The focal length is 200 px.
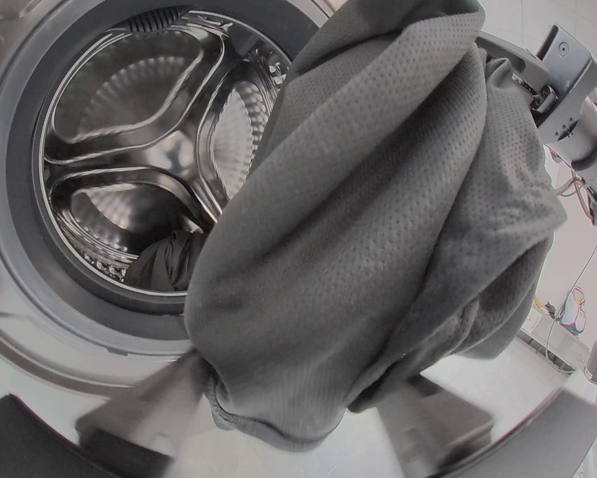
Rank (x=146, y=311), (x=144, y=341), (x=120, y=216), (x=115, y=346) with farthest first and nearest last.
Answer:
1. (x=120, y=216)
2. (x=146, y=311)
3. (x=144, y=341)
4. (x=115, y=346)

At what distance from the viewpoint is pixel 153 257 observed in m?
0.279

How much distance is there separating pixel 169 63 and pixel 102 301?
37.2 centimetres

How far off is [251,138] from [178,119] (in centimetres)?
16.8

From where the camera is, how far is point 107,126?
0.210 metres

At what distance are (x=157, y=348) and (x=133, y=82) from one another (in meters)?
0.381

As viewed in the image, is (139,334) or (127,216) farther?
(127,216)

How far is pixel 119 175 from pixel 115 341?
30.2 centimetres

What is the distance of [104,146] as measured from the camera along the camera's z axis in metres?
0.222

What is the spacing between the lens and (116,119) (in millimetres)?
214

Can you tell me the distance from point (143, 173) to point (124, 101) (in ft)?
0.426

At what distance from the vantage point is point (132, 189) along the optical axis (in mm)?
289

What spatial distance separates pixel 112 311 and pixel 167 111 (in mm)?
320

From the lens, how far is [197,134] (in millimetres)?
317

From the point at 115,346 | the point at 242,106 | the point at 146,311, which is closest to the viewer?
the point at 115,346

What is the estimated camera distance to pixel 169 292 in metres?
0.202

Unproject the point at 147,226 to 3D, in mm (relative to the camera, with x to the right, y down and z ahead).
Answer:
(-296, -24, 330)

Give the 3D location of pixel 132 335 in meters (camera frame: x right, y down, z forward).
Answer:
(-0.132, 0.079, 0.120)

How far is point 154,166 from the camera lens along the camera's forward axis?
0.293 metres

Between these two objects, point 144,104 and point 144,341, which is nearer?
point 144,341

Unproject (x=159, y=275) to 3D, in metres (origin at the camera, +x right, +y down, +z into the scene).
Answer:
(-0.203, 0.055, 0.251)

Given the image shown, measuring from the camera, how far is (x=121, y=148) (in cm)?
24.2

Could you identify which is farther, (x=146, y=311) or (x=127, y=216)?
(x=127, y=216)
